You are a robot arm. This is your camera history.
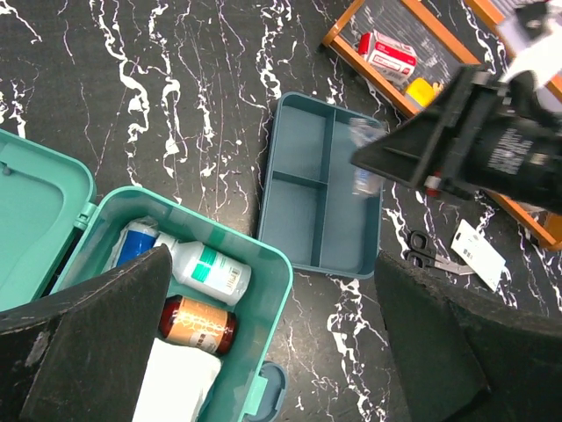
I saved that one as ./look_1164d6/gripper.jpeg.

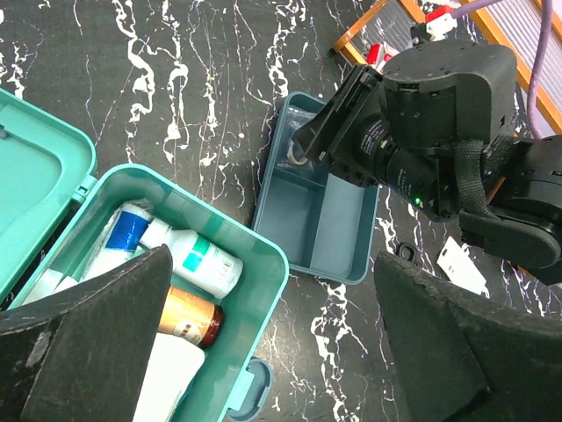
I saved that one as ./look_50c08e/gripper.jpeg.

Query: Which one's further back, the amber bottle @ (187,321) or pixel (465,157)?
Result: The amber bottle @ (187,321).
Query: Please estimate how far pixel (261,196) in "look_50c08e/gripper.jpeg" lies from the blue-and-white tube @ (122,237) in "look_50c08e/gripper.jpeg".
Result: 15.1 cm.
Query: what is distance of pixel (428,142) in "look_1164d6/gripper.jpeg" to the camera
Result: 26.3 cm.
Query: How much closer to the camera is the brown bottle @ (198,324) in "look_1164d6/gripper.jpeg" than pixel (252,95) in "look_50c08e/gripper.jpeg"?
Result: 10.8 cm.
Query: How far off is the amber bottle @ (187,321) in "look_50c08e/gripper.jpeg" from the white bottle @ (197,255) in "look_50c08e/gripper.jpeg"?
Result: 6.1 cm.
